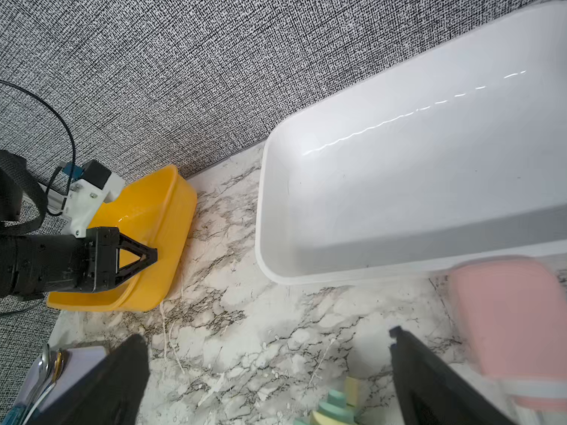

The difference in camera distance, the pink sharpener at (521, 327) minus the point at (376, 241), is -14.7 centimetres.
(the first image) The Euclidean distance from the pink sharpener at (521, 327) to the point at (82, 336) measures 68.7 centimetres.
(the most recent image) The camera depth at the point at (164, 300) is 44.1 centimetres.
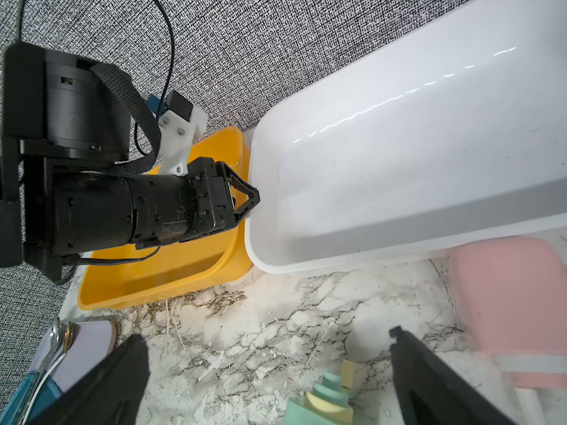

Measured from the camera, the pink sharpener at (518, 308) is 15.5 centimetres away.
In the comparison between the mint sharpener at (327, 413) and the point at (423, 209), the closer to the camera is the mint sharpener at (327, 413).
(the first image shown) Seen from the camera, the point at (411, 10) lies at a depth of 39.8 centimetres.
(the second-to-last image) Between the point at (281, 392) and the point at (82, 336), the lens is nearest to the point at (281, 392).
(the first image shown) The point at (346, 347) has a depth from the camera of 27.2 centimetres.
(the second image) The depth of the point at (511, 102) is 28.7 centimetres.
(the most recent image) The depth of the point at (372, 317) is 26.2 centimetres.
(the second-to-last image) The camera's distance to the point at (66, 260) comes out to 24.2 centimetres.
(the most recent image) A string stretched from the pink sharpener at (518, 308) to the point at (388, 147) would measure 22.1 centimetres.
